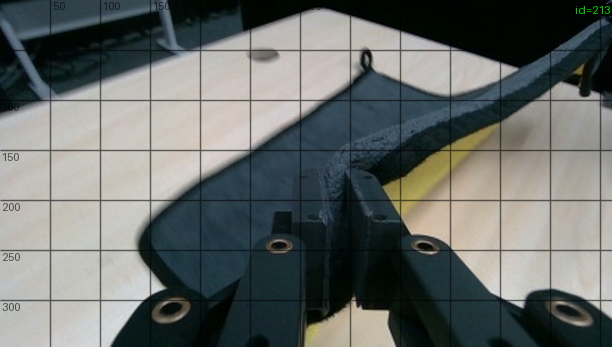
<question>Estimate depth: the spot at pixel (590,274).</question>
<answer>243 millimetres</answer>
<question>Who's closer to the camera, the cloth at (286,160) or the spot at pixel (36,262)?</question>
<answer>the spot at pixel (36,262)</answer>
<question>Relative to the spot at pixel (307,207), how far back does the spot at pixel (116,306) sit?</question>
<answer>126 millimetres</answer>
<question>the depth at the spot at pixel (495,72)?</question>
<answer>487 millimetres</answer>
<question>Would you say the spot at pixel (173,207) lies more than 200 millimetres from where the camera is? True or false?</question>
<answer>true</answer>
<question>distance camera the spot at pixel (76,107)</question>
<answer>373 millimetres</answer>
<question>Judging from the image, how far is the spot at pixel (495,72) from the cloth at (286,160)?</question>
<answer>374 millimetres</answer>
